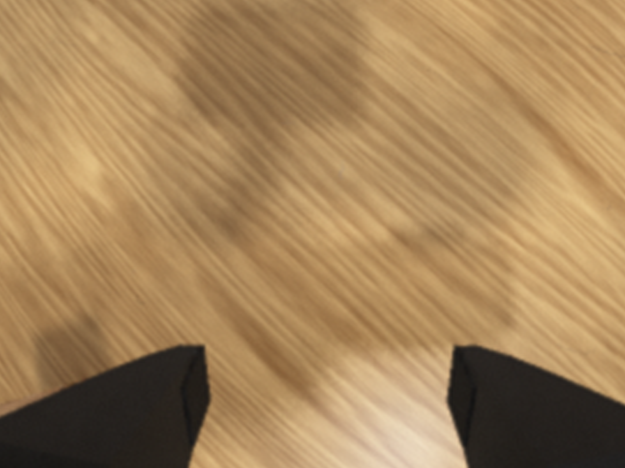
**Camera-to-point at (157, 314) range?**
around 17.6 centimeters

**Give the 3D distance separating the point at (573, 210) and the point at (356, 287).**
around 8.3 centimeters

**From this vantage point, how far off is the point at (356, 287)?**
around 17.2 centimeters

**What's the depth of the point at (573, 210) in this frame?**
around 16.9 centimeters

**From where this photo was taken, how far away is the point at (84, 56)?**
around 18.9 centimeters

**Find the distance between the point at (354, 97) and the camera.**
around 17.9 centimeters

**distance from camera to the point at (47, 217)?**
around 18.3 centimeters

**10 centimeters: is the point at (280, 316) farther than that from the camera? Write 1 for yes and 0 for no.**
1

